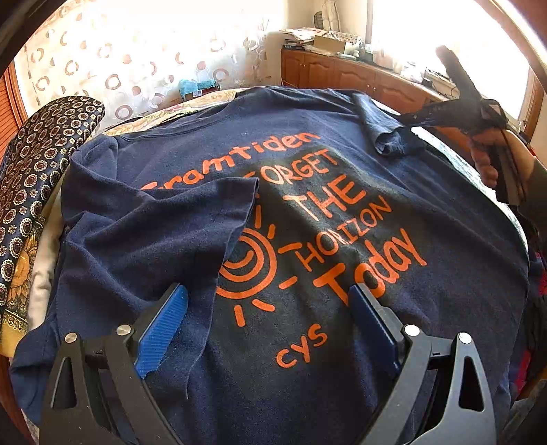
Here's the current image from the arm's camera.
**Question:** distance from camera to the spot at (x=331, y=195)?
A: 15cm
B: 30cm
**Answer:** A

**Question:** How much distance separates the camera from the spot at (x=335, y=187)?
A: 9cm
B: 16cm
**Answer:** B

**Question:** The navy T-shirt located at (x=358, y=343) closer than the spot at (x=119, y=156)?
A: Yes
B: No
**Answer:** A

